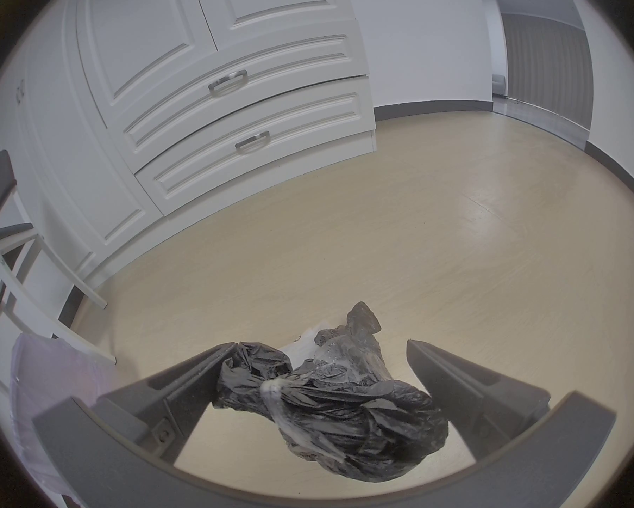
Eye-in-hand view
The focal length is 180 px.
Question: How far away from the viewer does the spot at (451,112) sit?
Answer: 95.5 cm

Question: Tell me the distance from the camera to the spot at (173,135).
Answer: 37.9 cm

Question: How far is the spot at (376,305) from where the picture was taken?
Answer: 22.7 cm

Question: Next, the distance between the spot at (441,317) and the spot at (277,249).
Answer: 30.0 cm

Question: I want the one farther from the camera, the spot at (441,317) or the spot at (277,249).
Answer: the spot at (277,249)

